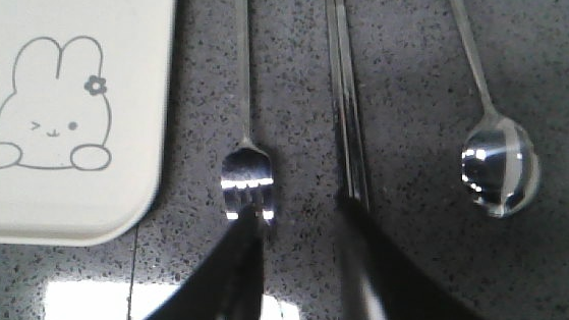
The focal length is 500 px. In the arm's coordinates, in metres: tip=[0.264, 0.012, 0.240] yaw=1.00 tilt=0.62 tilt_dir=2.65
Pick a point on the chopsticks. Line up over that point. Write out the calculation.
Chopsticks: at (341, 72)
Where the gripper would land: (318, 236)
Gap right in the image ≈ 0.014 m
Gap up in the image ≈ 0.080 m
Image right, in the arm's axes = (cos(yaw), sin(yaw)) = (cos(1.00), sin(1.00)) = (0.540, 0.841)
Image up, in the arm's axes = (-sin(yaw), cos(yaw)) = (-0.841, 0.540)
Move = gap right · image right + gap up · image up = 0.014 · (0.540, 0.841) + 0.080 · (-0.841, 0.540) = (-0.060, 0.055) m
Goal = tip + move = (0.264, 0.012) + (-0.060, 0.055) = (0.204, 0.067) m
Distance to move = √((-0.060)² + 0.055²) = 0.081 m
Lined up before moving (within 0.02 m)? 0.081 ≥ 0.02, so no
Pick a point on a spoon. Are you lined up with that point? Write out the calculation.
Spoon: at (499, 159)
Where the gripper would land: (318, 236)
Gap right in the image ≈ 0.087 m
Gap up in the image ≈ 0.035 m
Image right, in the arm's axes = (cos(yaw), sin(yaw)) = (cos(1.00), sin(1.00)) = (0.540, 0.841)
Image up, in the arm's axes = (-sin(yaw), cos(yaw)) = (-0.841, 0.540)
Move = gap right · image right + gap up · image up = 0.087 · (0.540, 0.841) + 0.035 · (-0.841, 0.540) = (0.018, 0.092) m
Goal = tip + move = (0.264, 0.012) + (0.018, 0.092) = (0.282, 0.104) m
Distance to move = √(0.018² + 0.092²) = 0.094 m
Lined up (within 0.02 m)? 0.094 ≥ 0.02, so no
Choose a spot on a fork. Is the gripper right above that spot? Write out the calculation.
Fork: at (244, 113)
Where the gripper would land: (318, 236)
Gap right in the image ≈ -0.035 m
Gap up in the image ≈ 0.061 m
Image right, in the arm's axes = (cos(yaw), sin(yaw)) = (cos(1.00), sin(1.00)) = (0.540, 0.841)
Image up, in the arm's axes = (-sin(yaw), cos(yaw)) = (-0.841, 0.540)
Move = gap right · image right + gap up · image up = -0.035 · (0.540, 0.841) + 0.061 · (-0.841, 0.540) = (-0.070, 0.004) m
Goal = tip + move = (0.264, 0.012) + (-0.070, 0.004) = (0.194, 0.016) m
Distance to move = √((-0.070)² + 0.004²) = 0.070 m
Lined up (within 0.02 m)? 0.070 ≥ 0.02, so no
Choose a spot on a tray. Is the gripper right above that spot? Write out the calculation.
Tray: at (69, 20)
Where the gripper would land: (318, 236)
Gap right in the image ≈ -0.131 m
Gap up in the image ≈ 0.115 m
Image right, in the arm's axes = (cos(yaw), sin(yaw)) = (cos(1.00), sin(1.00)) = (0.540, 0.841)
Image up, in the arm's axes = (-sin(yaw), cos(yaw)) = (-0.841, 0.540)
Move = gap right · image right + gap up · image up = -0.131 · (0.540, 0.841) + 0.115 · (-0.841, 0.540) = (-0.167, -0.048) m
Goal = tip + move = (0.264, 0.012) + (-0.167, -0.048) = (0.097, -0.036) m
Distance to move = √((-0.167)² + (-0.048)²) = 0.174 m
Lined up (within 0.02 m)? 0.174 ≥ 0.02, so no
